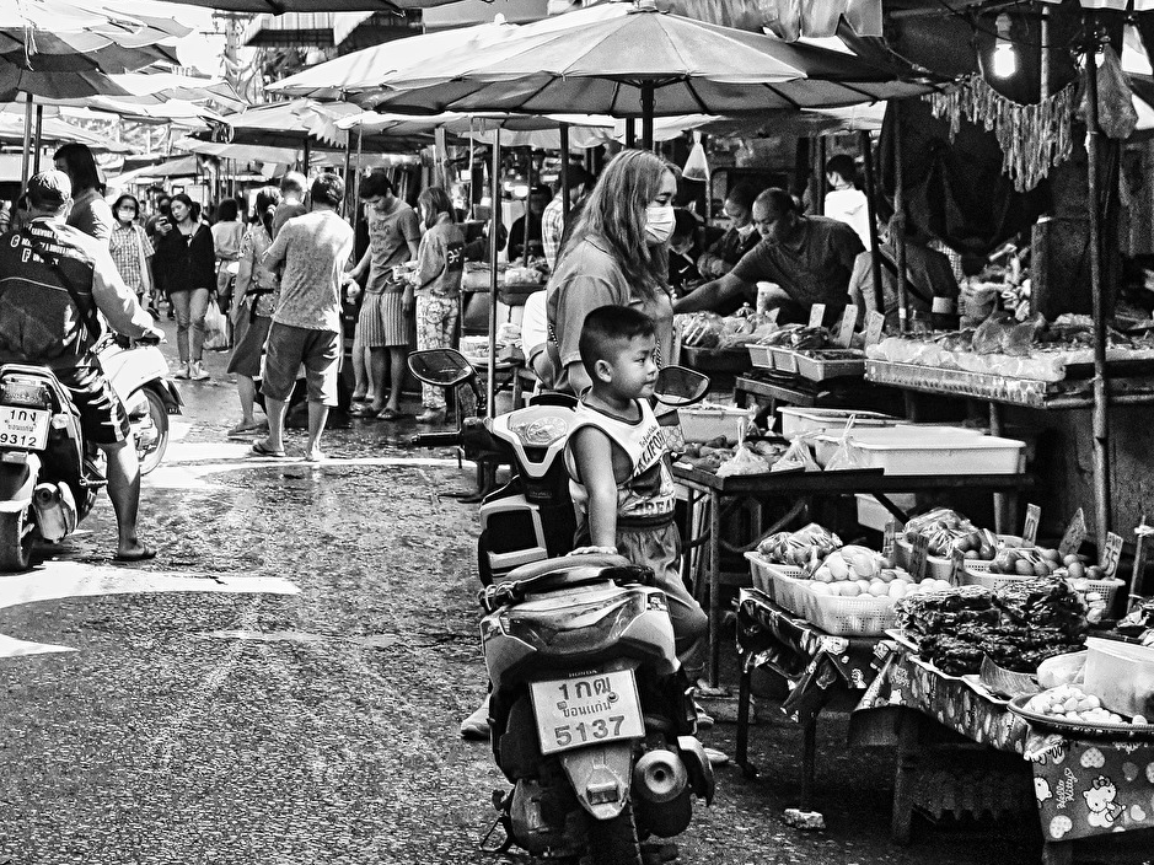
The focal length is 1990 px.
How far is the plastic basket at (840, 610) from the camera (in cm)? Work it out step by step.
Edge pixels: (788, 605), (895, 625)
Physical size ≈ 37.5 cm
Size in pixels = √((895 − 788)² + (625 − 605)²) = 109 px
Distance = focal length × physical size / size in pixels = 1990 × 37.5 / 109 = 684.6 cm
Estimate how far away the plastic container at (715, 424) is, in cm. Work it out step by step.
Edge pixels: (678, 420), (751, 425)
Physical size ≈ 36.4 cm
Size in pixels = √((751 − 678)² + (425 − 420)²) = 73 px
Distance = focal length × physical size / size in pixels = 1990 × 36.4 / 73 = 992.3 cm
